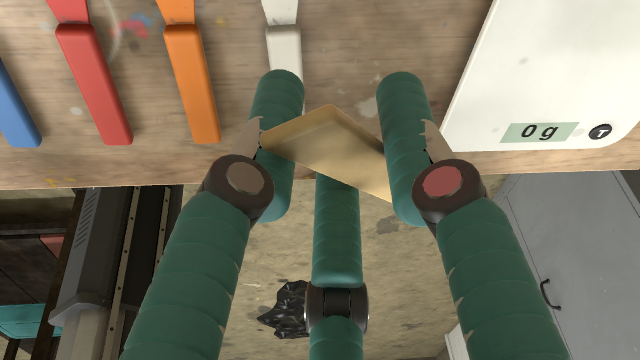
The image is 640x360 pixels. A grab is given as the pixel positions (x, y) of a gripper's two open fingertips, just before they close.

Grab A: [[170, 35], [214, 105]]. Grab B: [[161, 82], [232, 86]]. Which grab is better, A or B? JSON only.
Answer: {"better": "B", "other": "too_narrow"}

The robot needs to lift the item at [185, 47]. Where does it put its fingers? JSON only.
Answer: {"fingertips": [[163, 84], [227, 81]]}

